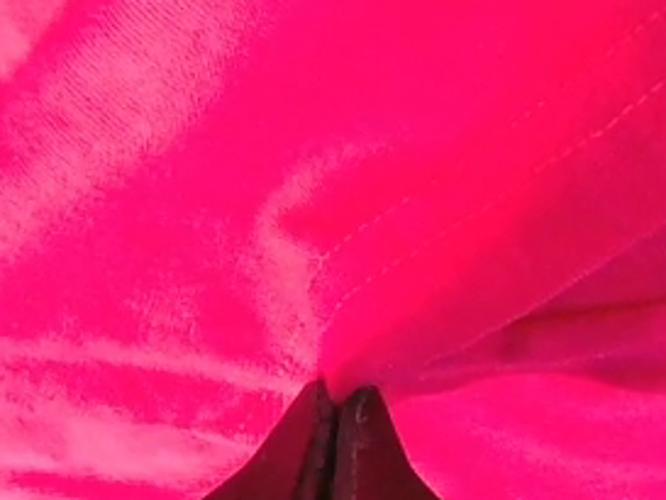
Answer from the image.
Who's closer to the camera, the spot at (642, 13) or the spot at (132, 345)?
The spot at (642, 13)
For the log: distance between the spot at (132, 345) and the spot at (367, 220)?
Roughly 4.5 centimetres
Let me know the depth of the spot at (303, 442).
Roughly 11.5 centimetres
